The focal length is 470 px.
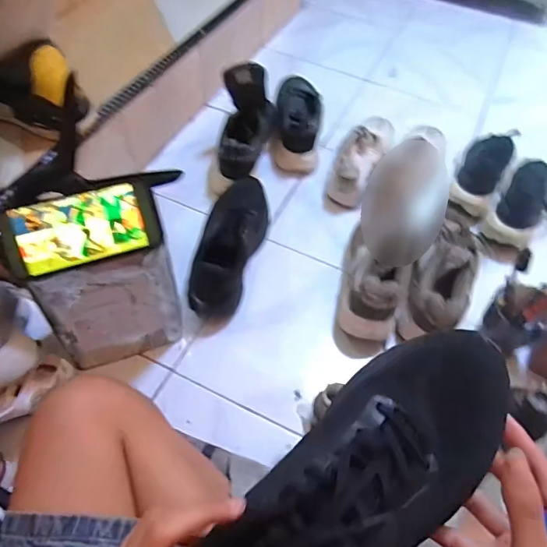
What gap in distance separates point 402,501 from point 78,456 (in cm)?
30.5

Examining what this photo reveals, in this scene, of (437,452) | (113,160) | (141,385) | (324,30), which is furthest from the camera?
(324,30)

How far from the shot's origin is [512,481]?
286 millimetres

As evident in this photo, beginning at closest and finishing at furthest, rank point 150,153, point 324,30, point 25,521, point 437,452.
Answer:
point 437,452 < point 25,521 < point 150,153 < point 324,30

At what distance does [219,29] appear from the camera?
107.1 centimetres

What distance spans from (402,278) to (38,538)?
579mm

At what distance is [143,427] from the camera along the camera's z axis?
483mm

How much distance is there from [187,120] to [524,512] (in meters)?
0.979

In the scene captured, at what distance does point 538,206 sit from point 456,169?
17.3cm

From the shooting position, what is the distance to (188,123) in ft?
3.464

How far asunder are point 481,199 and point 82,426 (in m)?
0.757

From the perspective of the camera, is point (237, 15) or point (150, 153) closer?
point (150, 153)

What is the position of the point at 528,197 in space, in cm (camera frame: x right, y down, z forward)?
(46.2, -13.8, 85.2)

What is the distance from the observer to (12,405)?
553 mm

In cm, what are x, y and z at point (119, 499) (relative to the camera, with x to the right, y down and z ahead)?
(-14.7, 21.6, 44.9)

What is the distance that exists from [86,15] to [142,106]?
0.349 meters

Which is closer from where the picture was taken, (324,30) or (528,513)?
(528,513)

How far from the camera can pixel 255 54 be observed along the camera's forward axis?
121.3 cm

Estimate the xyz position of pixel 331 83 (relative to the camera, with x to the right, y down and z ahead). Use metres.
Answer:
(0.147, -0.480, 1.190)

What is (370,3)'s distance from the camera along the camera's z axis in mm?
1439

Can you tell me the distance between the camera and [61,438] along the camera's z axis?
442 millimetres

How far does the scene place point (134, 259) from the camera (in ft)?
1.807

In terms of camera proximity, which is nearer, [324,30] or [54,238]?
[54,238]
